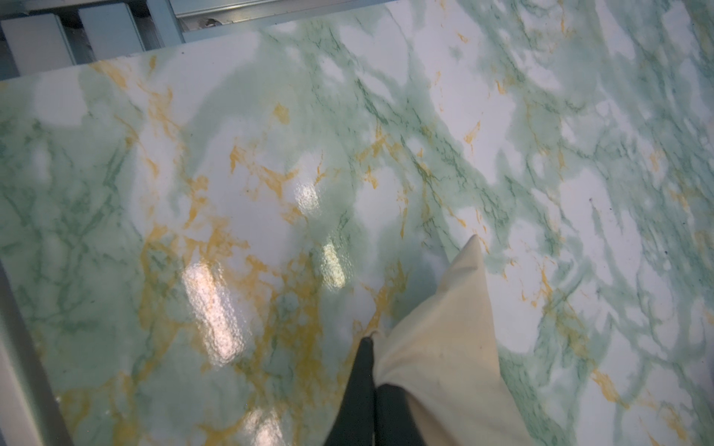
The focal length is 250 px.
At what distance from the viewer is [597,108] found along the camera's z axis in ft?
0.61

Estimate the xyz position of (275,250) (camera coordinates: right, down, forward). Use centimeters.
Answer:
(-4.5, 1.8, 12.0)

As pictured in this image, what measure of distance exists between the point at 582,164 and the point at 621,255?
68 millimetres

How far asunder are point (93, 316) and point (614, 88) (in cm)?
34.0

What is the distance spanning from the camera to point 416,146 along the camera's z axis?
14.4cm

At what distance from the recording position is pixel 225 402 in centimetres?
10.9

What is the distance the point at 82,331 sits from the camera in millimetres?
99

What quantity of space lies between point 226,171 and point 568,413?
235 millimetres

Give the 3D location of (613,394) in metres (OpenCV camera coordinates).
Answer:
(0.160, 0.114, 0.164)

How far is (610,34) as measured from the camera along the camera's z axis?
19.8cm

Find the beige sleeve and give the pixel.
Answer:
[444, 348]

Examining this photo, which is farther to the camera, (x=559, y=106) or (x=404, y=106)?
(x=559, y=106)

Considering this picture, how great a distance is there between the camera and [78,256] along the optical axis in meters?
0.10

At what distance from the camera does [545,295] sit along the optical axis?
0.16 m

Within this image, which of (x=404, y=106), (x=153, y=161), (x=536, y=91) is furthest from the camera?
(x=536, y=91)

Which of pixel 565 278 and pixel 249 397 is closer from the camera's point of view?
pixel 249 397

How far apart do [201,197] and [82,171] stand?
4.5 cm

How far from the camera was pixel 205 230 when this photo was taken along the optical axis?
113 mm
